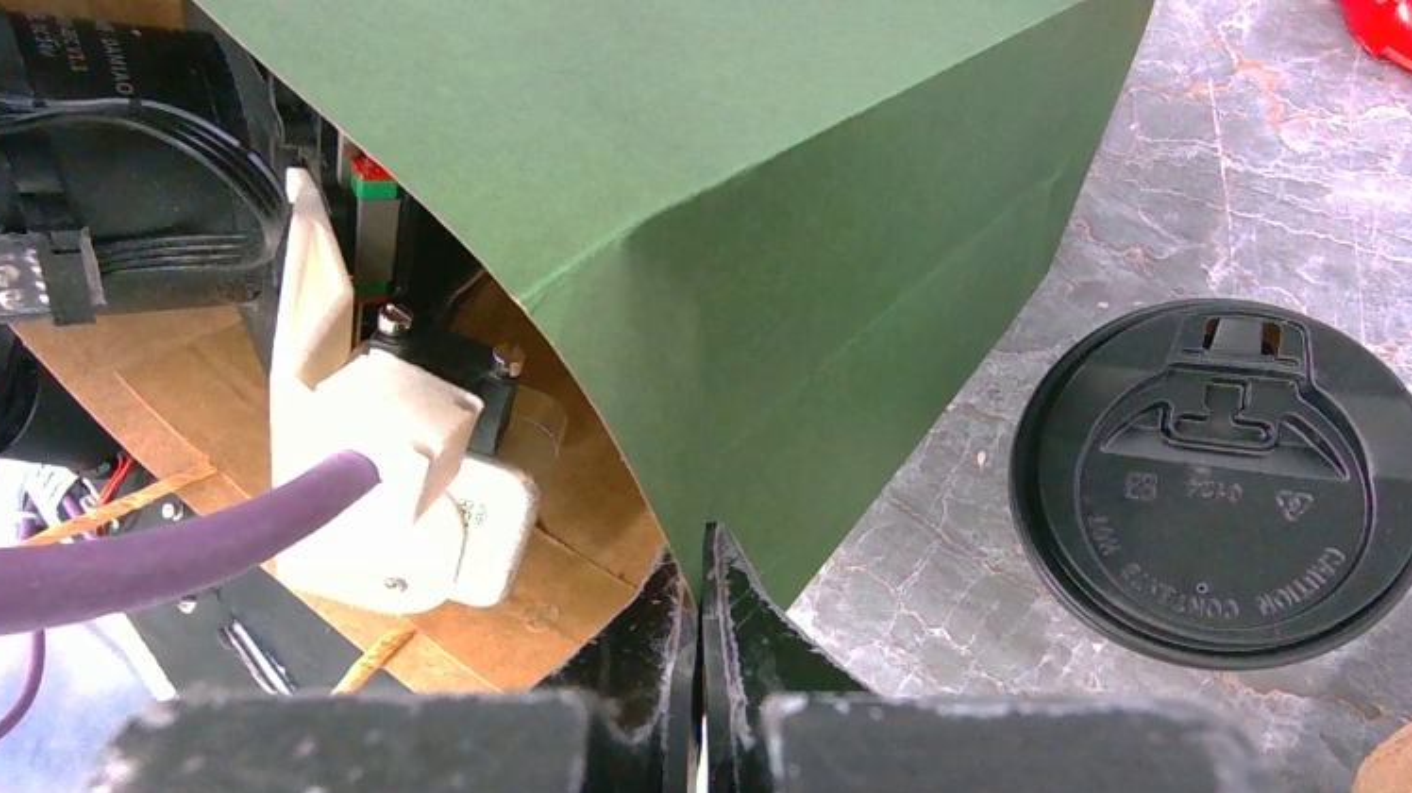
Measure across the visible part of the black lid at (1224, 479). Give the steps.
Actual size ≈ 8.4 cm
Opposite edges: (1224, 301), (1224, 667)
Apparent size = 667 - 301 = 366 px
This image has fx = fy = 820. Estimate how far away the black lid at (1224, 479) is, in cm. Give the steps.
Distance from the camera = focal length * actual size / apparent size = 820 * 8.4 / 366 = 18.8 cm
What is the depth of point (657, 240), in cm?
9.8
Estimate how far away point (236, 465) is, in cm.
21.3
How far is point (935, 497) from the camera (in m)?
0.321
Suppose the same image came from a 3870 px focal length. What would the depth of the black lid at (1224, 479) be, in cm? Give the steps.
Distance from the camera = focal length * actual size / apparent size = 3870 * 8.4 / 366 = 88.8 cm
